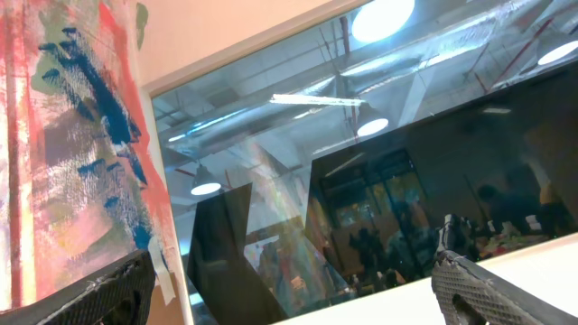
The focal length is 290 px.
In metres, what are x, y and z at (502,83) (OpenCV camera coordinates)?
(0.623, -0.234, 0.855)

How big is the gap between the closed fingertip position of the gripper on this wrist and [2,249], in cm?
67.6

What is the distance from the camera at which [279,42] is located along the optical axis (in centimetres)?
105.6

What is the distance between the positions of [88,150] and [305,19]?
768 millimetres

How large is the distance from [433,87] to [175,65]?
0.886 meters

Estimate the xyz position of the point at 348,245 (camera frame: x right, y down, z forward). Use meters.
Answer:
(0.167, 0.240, 0.856)

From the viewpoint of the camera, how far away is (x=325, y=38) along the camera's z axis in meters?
1.020

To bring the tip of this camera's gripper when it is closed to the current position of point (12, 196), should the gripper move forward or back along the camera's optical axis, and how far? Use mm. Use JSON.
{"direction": "forward", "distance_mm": 471}

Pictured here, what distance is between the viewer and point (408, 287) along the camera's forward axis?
79.3 centimetres

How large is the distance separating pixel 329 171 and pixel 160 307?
0.609 meters

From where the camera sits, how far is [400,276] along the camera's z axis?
81.0cm

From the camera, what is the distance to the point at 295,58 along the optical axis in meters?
1.029

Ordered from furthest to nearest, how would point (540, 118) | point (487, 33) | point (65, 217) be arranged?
point (487, 33), point (540, 118), point (65, 217)

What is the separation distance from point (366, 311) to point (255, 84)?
795 millimetres

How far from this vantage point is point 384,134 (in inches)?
35.56

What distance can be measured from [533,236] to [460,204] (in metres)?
0.186

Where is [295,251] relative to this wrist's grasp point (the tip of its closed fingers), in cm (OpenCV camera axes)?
(1.5, 23.2, 78.6)

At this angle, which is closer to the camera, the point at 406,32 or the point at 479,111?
the point at 479,111

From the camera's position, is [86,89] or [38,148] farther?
[86,89]

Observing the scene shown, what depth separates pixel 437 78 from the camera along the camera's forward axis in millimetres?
904

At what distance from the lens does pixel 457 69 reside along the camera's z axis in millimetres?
894

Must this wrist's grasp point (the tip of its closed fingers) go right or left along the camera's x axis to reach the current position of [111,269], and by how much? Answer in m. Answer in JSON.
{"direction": "left", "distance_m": 0.047}

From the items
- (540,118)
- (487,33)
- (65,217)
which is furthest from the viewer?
(487,33)

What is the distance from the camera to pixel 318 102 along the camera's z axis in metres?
0.975

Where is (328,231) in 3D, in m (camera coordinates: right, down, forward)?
(0.111, 0.205, 0.875)

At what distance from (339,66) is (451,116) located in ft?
1.262
